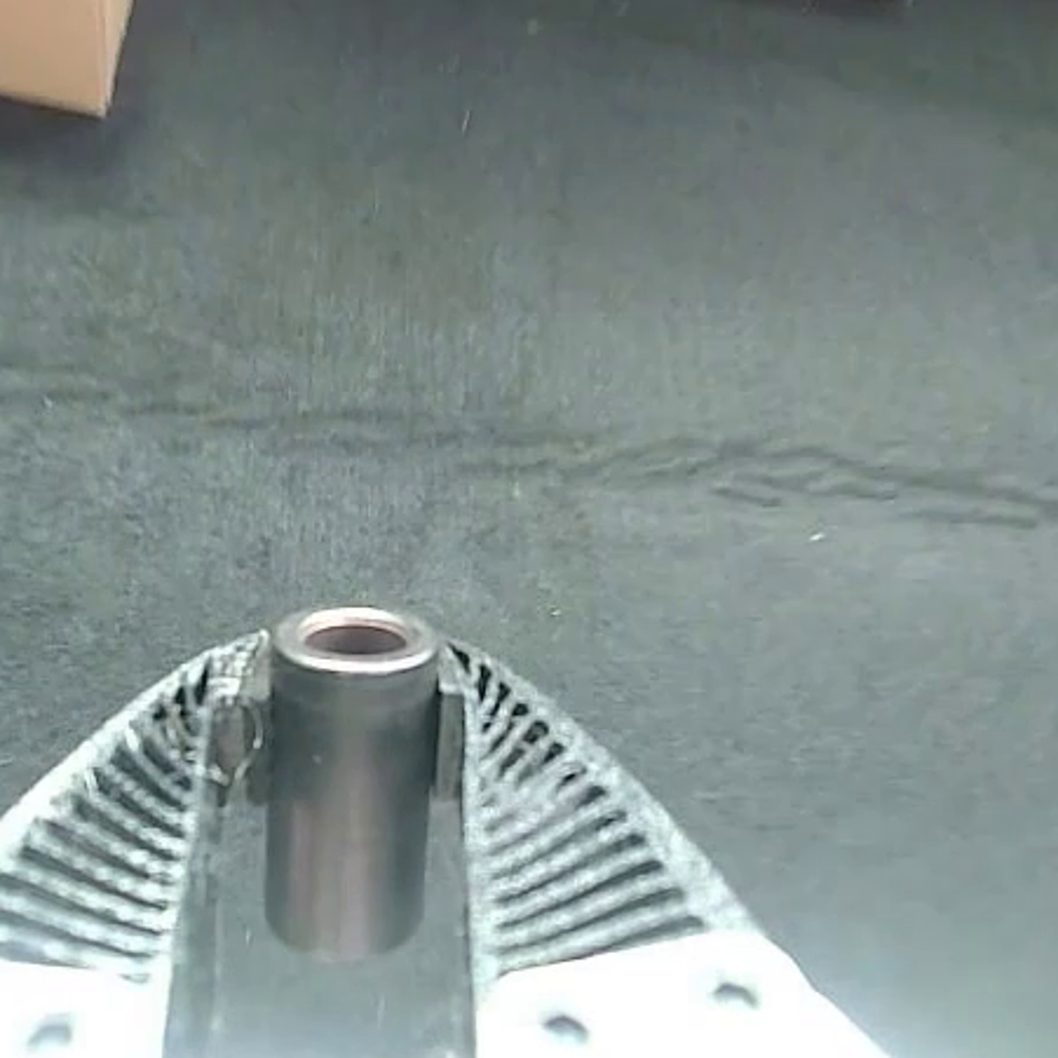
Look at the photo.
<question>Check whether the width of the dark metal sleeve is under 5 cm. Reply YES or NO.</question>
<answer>YES.</answer>
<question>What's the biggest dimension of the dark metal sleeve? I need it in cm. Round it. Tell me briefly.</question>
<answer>About 4 cm, I think.</answer>
